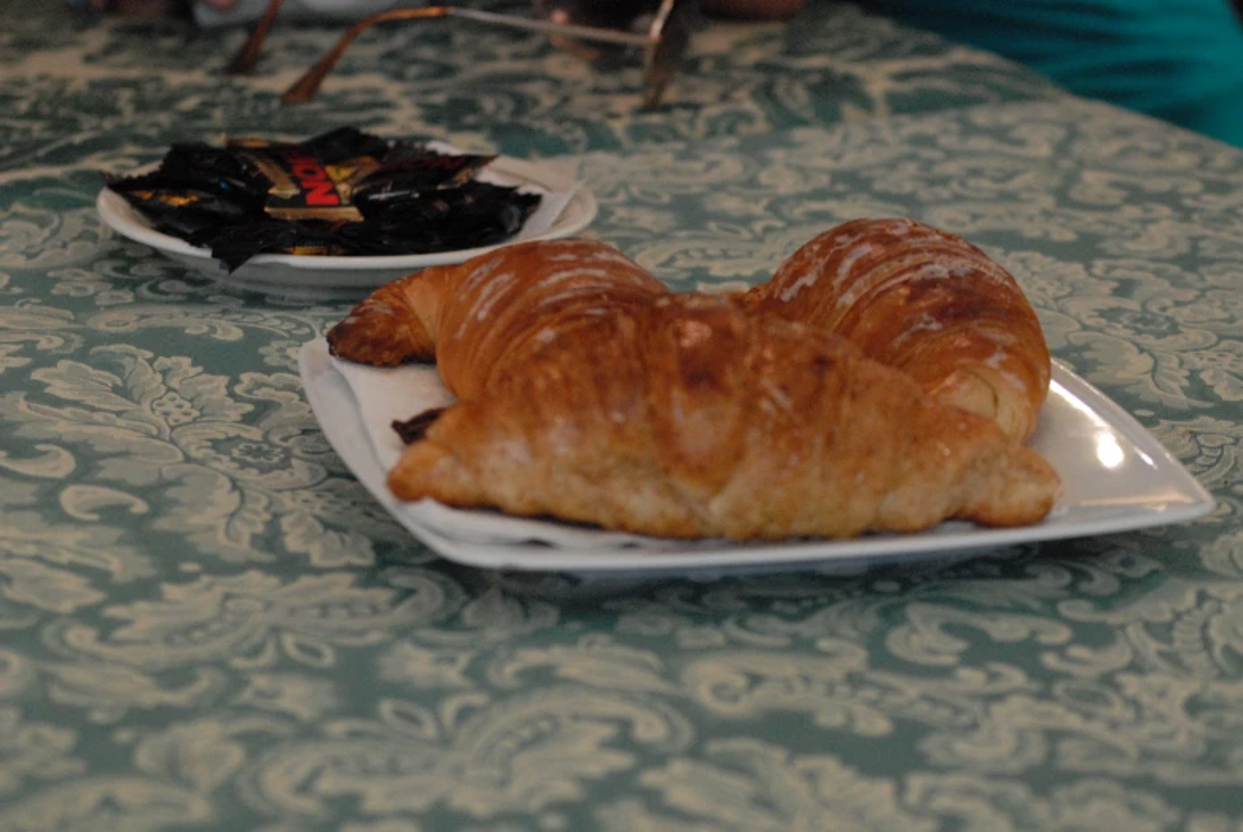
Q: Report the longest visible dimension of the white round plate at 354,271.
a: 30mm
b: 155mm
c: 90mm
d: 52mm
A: b: 155mm
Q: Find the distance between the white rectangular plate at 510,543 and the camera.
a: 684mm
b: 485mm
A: b: 485mm
